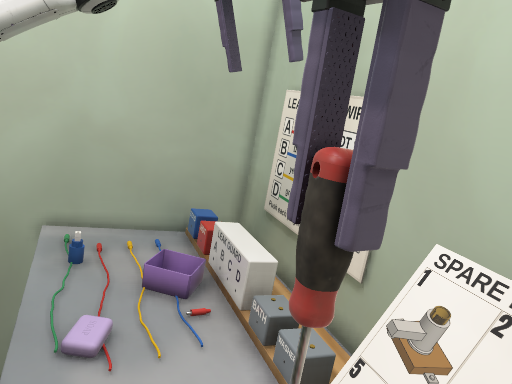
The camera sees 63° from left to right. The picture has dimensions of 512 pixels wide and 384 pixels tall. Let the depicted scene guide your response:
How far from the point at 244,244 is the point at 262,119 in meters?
0.466

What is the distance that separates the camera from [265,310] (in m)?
0.667

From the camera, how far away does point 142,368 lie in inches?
23.17

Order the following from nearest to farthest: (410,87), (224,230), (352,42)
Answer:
(410,87) < (352,42) < (224,230)

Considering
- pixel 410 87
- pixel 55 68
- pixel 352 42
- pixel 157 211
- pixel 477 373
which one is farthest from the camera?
pixel 157 211

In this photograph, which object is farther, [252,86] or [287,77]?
[252,86]

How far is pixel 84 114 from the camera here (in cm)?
102.3

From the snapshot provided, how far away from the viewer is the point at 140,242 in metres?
1.048

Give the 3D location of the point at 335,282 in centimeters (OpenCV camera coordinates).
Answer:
(4.3, 4.9, 22.7)

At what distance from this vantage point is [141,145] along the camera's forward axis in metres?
1.092

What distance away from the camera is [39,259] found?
857 millimetres

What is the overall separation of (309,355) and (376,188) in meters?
0.426

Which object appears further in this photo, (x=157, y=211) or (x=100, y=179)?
(x=157, y=211)

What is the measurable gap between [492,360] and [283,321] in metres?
0.332

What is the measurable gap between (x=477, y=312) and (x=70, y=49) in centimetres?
97.5

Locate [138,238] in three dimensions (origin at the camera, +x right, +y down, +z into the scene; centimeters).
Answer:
(-30.3, 12.0, 107.2)

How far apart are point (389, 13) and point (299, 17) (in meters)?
0.472

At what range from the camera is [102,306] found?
727 millimetres

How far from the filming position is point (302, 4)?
1.005m

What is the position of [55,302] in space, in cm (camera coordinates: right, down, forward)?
(-34.3, 18.9, 71.2)

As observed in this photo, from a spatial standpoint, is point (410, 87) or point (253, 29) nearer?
point (410, 87)

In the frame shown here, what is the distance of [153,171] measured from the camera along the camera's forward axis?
1122mm

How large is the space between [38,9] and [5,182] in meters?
0.489
